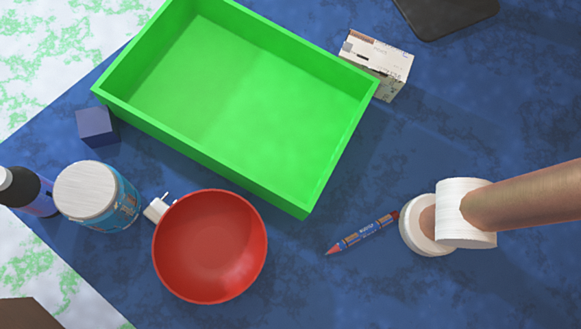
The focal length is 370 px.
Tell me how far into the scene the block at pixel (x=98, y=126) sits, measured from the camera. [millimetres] ~577 millimetres
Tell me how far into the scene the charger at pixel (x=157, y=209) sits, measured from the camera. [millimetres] ~578 millimetres
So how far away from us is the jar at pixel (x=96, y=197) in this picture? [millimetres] ~479 millimetres
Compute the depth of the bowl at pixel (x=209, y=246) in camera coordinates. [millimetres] ~585 millimetres
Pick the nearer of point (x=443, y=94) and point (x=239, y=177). point (x=239, y=177)
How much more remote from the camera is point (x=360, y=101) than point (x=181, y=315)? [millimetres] ~144 millimetres
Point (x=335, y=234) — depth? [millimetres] ~619 millimetres
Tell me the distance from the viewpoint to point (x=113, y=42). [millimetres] ~1380 millimetres
